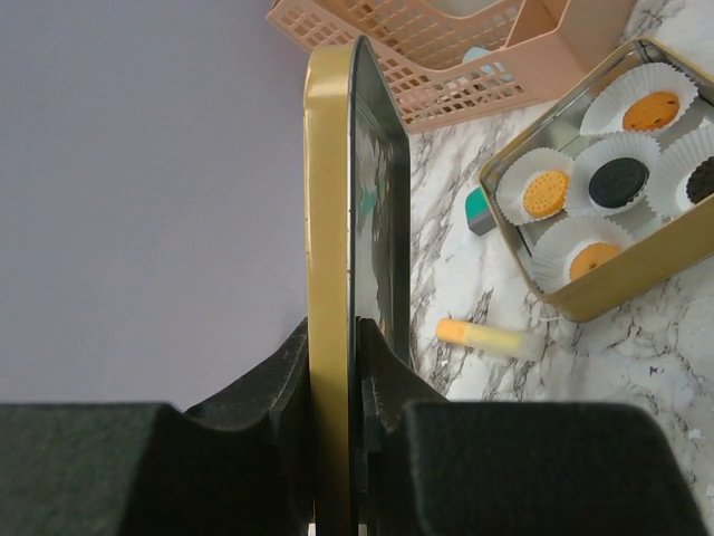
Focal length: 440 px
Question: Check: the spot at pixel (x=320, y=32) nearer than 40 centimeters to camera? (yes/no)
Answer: No.

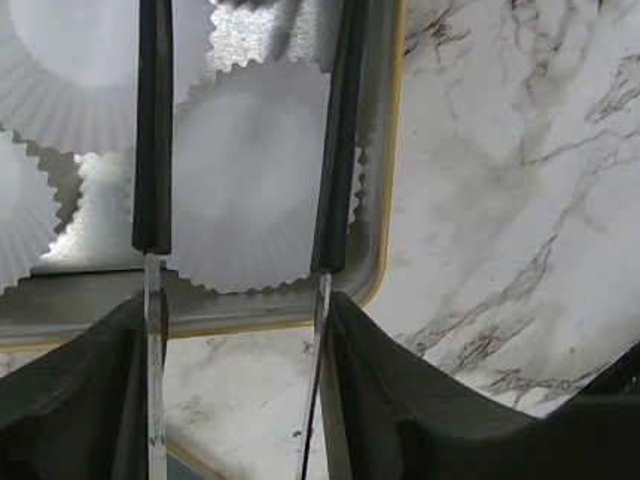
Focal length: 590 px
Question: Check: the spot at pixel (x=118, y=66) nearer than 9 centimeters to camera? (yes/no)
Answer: No.

